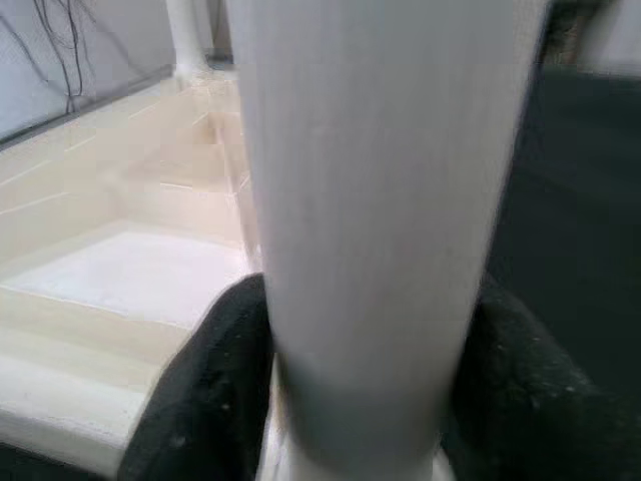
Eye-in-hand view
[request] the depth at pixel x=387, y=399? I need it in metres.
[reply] 0.065
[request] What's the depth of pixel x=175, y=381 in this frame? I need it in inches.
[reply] 2.4
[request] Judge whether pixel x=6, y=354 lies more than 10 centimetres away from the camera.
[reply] Yes.
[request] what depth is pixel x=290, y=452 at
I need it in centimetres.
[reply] 8.6
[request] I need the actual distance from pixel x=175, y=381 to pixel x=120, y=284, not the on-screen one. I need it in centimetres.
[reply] 21.1
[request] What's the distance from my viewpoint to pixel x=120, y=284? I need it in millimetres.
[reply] 247
